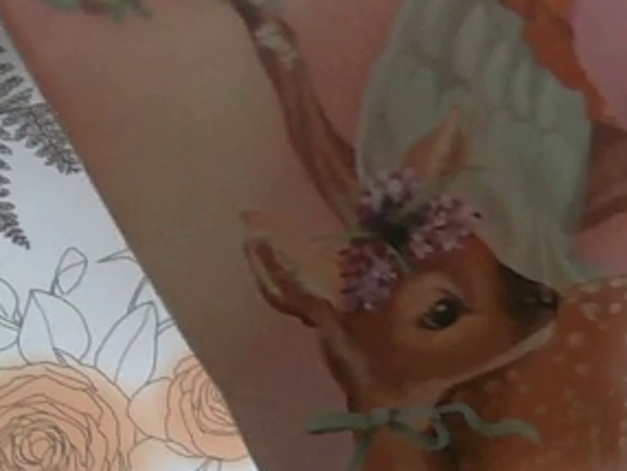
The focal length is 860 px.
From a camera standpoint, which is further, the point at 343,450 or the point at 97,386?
the point at 97,386

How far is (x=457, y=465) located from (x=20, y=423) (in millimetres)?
118

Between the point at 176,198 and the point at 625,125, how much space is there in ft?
0.191

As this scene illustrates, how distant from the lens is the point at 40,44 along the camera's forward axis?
103 millimetres

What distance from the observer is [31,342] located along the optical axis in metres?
0.189

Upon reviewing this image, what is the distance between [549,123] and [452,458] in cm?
4.4

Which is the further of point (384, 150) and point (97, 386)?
point (97, 386)

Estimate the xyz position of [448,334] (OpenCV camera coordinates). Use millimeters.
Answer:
(17, 13, 108)

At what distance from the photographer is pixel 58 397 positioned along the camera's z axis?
7.52 inches

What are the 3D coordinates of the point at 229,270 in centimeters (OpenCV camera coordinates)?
(-1.0, 0.4, 10.7)

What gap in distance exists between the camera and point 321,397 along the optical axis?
107mm

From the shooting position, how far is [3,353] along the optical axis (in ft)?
0.621

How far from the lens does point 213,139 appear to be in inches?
4.13

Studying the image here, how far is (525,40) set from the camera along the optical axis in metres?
0.107

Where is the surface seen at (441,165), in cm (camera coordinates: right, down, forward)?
(1.6, -0.9, 10.7)

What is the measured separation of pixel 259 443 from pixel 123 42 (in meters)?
0.052

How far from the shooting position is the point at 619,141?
4.27 inches

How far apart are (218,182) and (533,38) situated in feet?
0.143

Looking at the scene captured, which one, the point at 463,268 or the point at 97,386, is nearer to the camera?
the point at 463,268

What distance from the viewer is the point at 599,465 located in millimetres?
110

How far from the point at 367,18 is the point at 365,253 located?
0.029 meters
